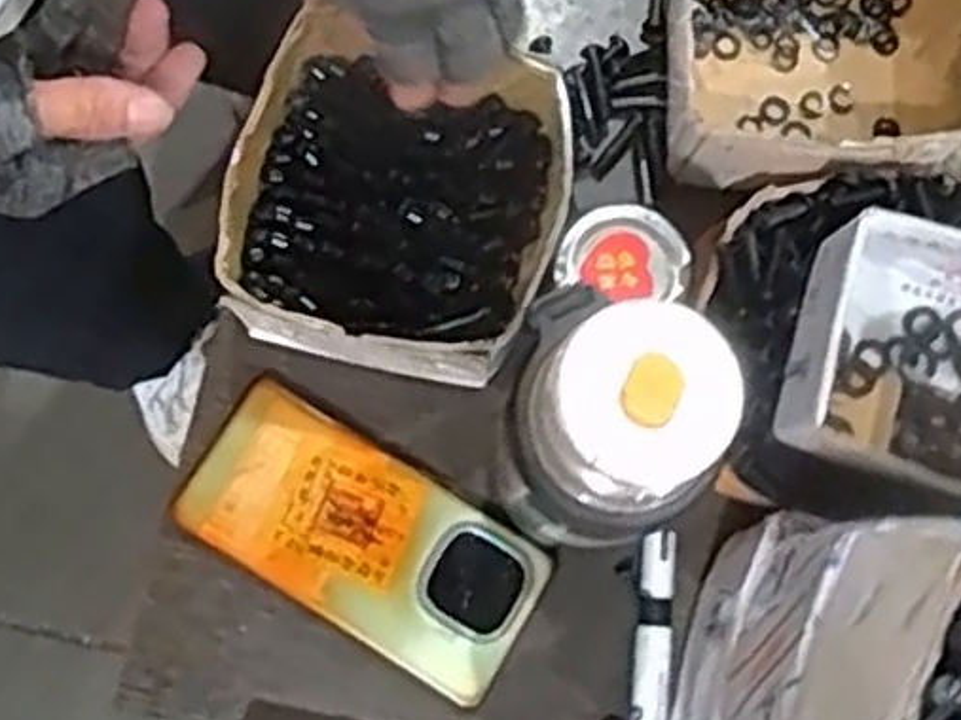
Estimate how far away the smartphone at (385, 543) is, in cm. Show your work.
Opposite edges: (208, 449), (517, 643)
Physical span across the view ≈ 16.6 cm
Apparent span = √((517 - 208)² + (643 - 449)²) = 365 px
Focal length ≈ 1190 px
Distance = focal length × physical span / apparent span = 1190 × 16.6 / 365 = 54.1 cm
